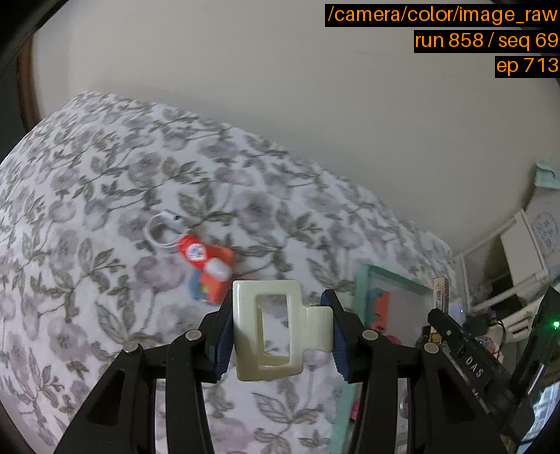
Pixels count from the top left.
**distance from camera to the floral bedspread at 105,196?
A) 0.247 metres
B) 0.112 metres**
A) 0.247 metres

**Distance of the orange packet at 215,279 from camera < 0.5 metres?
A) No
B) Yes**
B) Yes

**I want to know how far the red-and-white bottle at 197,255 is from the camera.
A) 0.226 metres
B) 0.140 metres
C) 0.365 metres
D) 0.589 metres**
A) 0.226 metres

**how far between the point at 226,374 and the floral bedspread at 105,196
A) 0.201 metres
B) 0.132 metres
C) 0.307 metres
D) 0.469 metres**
C) 0.307 metres

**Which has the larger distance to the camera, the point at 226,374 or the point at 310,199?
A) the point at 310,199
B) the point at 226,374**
A) the point at 310,199

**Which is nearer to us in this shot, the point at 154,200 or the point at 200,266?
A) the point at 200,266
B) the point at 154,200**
A) the point at 200,266

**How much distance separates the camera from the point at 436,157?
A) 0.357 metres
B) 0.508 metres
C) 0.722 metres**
A) 0.357 metres

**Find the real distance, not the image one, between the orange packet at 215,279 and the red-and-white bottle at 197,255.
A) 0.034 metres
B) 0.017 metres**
A) 0.034 metres

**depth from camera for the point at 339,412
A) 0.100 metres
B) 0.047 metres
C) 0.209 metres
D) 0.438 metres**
C) 0.209 metres

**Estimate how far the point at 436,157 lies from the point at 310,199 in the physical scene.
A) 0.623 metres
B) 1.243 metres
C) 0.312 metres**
C) 0.312 metres

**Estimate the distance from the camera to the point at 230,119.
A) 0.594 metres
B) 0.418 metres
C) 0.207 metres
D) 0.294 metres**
B) 0.418 metres

